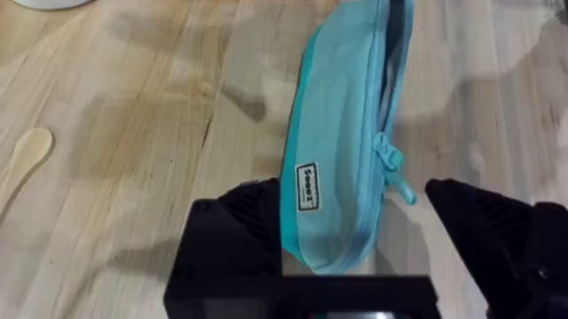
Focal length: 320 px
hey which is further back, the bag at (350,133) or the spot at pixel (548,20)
Farther: the spot at pixel (548,20)
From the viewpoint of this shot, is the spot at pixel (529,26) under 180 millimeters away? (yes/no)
No
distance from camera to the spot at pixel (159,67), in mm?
Maybe 298 millimeters.
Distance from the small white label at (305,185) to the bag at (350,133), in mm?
About 48 millimeters, straight-line.
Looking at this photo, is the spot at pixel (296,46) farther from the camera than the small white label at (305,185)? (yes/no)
Yes
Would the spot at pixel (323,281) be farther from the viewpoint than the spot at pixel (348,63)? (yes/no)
No
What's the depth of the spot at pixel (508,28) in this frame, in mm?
Depth: 366 millimeters.
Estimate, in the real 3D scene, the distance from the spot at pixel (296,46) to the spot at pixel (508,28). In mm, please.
Just about 248 millimeters.
